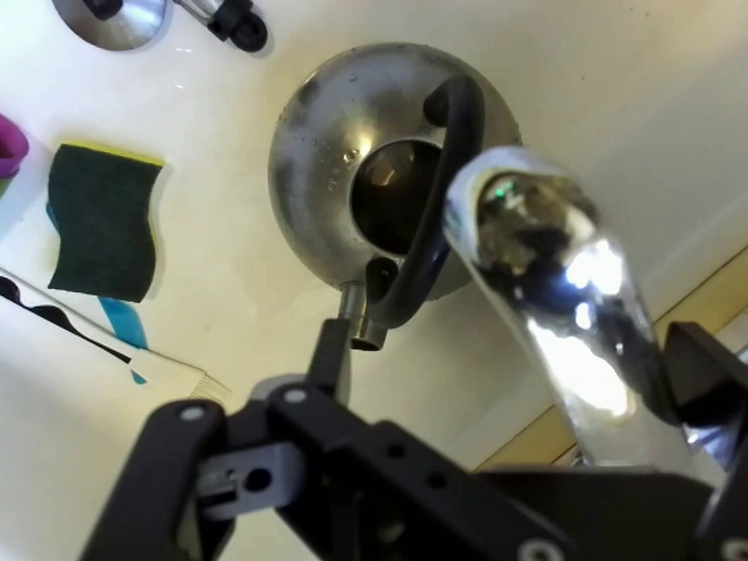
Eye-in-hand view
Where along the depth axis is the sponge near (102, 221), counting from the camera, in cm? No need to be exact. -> It's roughly 44 cm from the lens.
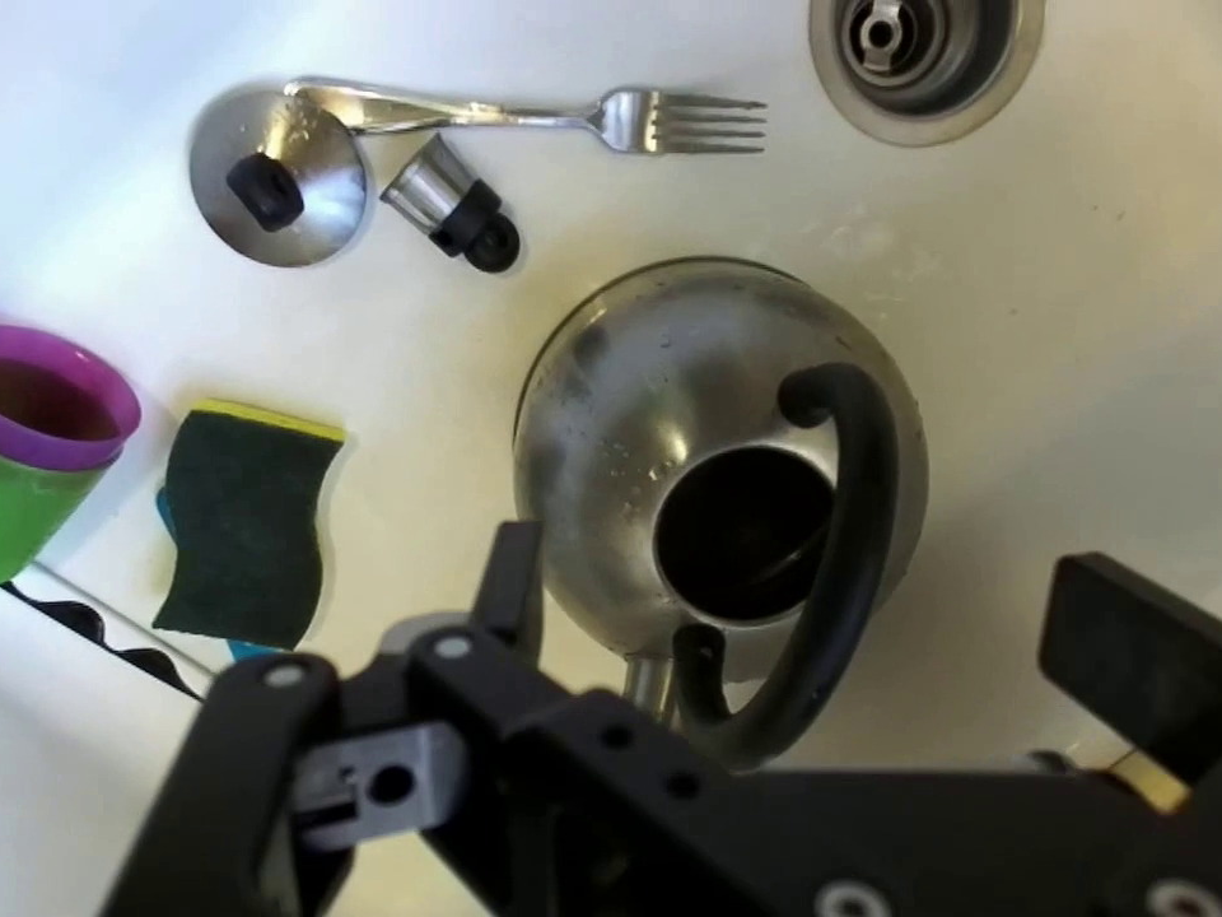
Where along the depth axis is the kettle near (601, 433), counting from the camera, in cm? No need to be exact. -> It's roughly 37 cm from the lens.
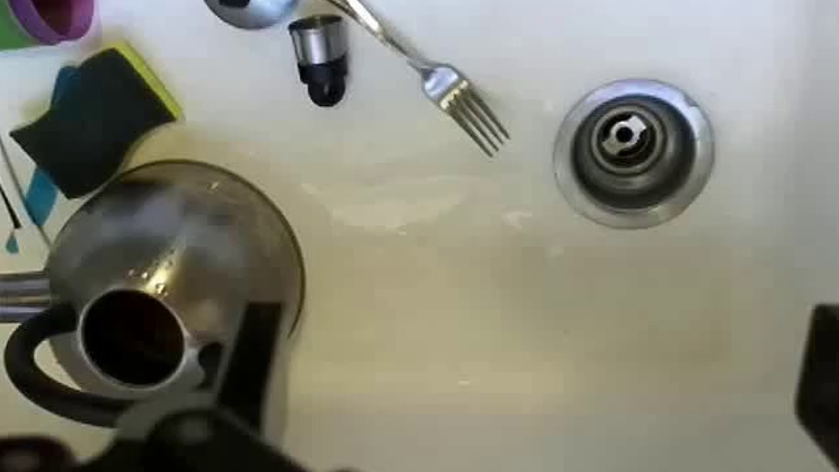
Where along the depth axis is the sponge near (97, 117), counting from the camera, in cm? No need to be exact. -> It's roughly 72 cm from the lens.
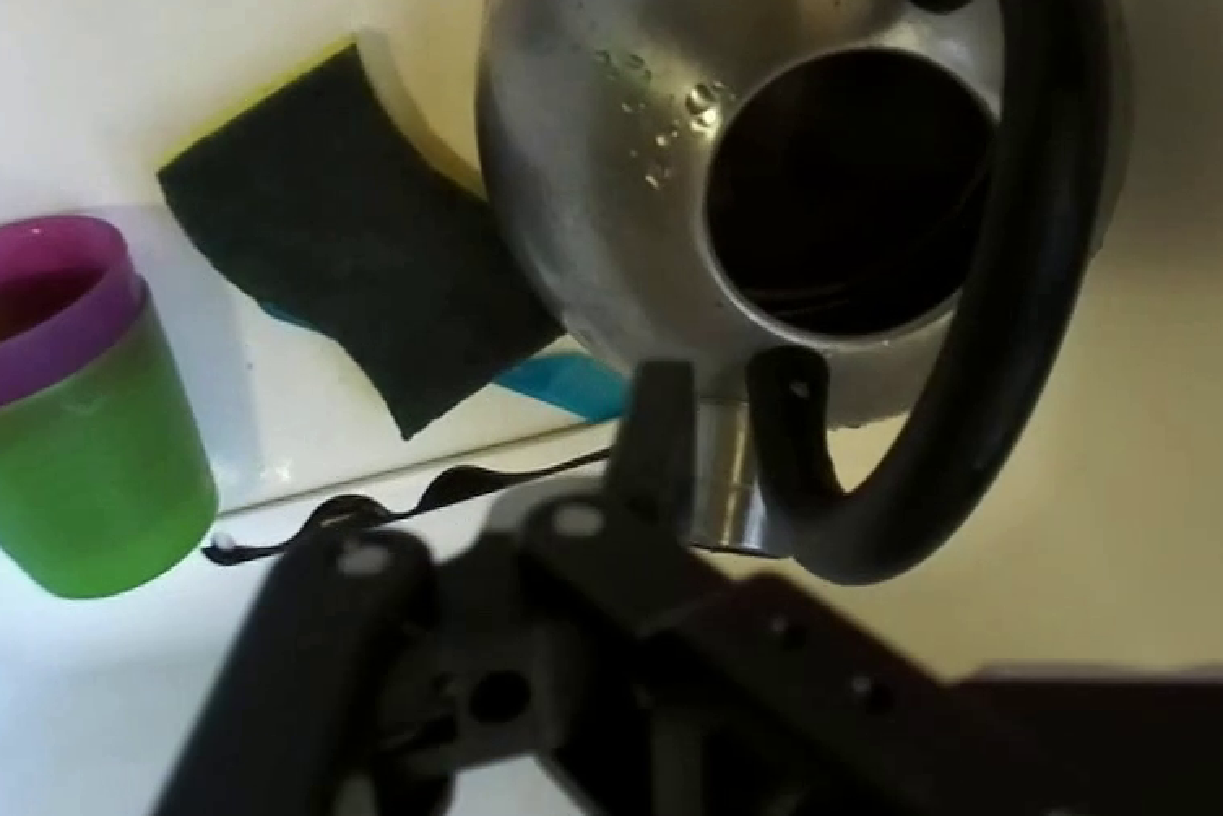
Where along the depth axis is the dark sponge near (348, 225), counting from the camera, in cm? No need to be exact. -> It's roughly 37 cm from the lens.
